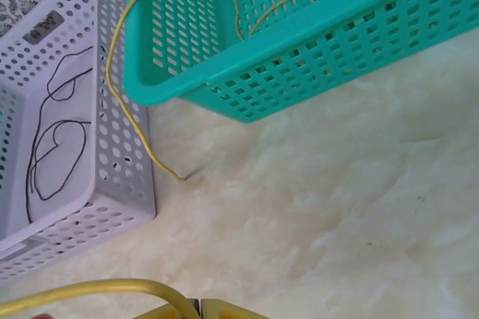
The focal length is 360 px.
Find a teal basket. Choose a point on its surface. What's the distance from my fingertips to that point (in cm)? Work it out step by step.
Where the fingertips would meet: pixel (201, 317), depth ≈ 9.3 cm
Teal basket: pixel (376, 13), depth ≈ 19.0 cm
Ahead = object depth − fingertip depth = 19.0 − 9.3 = 9.7 cm
Right of the fingertips ≈ 9.3 cm
Down from the fingertips ≈ -12.4 cm
Straight-line distance = √(ahead² + right² + down²) = √(9.7² + 9.3² + (-12.4)²) = 18.3 cm
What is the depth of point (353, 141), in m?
0.248
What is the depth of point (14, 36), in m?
0.489
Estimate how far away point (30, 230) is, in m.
0.280
